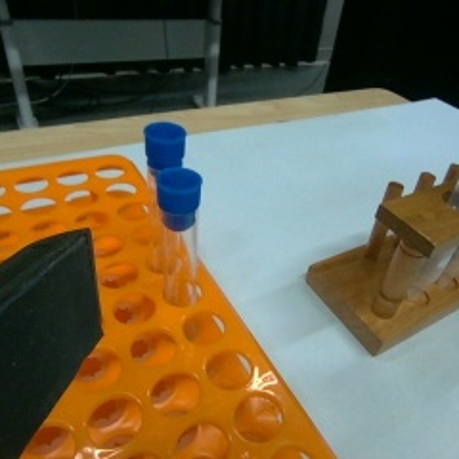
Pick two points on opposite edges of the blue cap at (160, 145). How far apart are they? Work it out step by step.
Physical span ≈ 1.6 cm
Edges: (145, 147), (185, 142)
Span in pixels = √((185 - 145)² + (147 - 142)²) = 40 px
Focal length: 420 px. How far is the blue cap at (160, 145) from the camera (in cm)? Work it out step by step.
Depth = focal length × physical span / span in pixels = 420 × 1.6 / 40 = 16.8 cm
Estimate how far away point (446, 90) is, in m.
1.182
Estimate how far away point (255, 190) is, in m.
0.353
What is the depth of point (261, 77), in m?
2.367
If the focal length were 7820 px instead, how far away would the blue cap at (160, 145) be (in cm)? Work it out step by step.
Depth = focal length × physical span / span in pixels = 7820 × 1.6 / 40 = 312.8 cm
